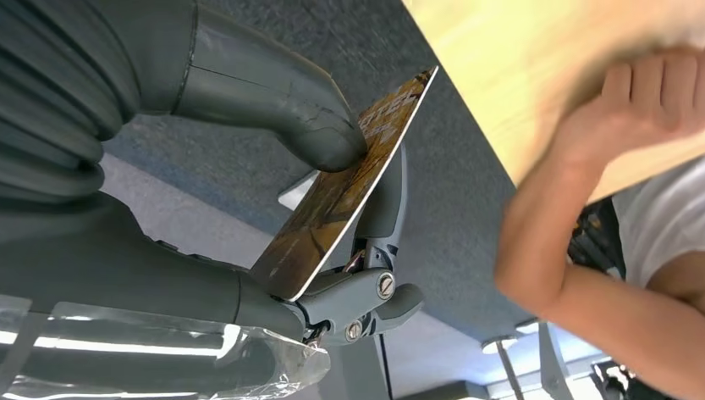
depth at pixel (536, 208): 18.2 inches
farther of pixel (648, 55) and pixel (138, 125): pixel (138, 125)
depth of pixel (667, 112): 13.1 inches
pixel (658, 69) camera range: 13.0 inches
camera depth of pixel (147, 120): 46.0 inches
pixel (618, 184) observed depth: 19.4 inches
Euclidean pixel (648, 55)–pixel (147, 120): 48.5 inches
